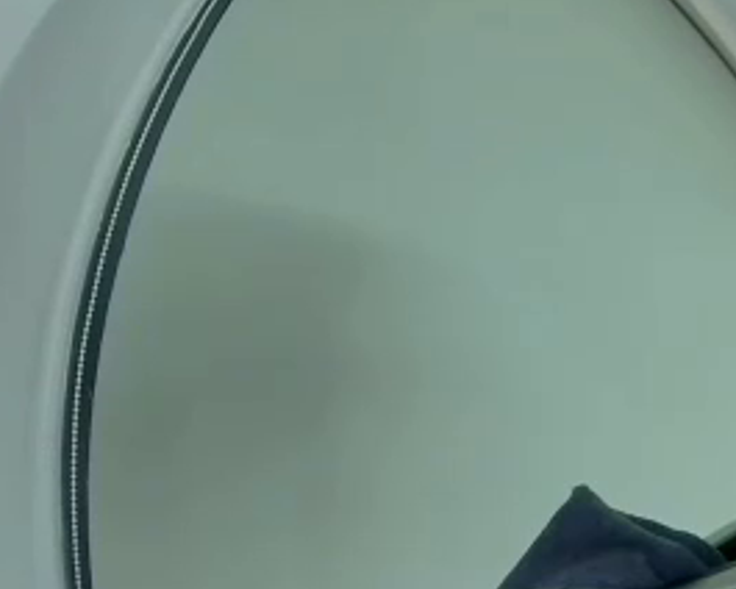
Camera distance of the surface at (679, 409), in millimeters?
597 millimeters

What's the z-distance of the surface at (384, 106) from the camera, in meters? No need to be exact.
0.55 meters

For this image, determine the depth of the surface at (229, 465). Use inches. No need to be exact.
15 inches

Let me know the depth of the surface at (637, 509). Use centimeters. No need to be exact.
50 centimeters

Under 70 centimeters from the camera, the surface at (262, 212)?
yes

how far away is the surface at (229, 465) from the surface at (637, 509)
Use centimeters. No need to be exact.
58 centimeters

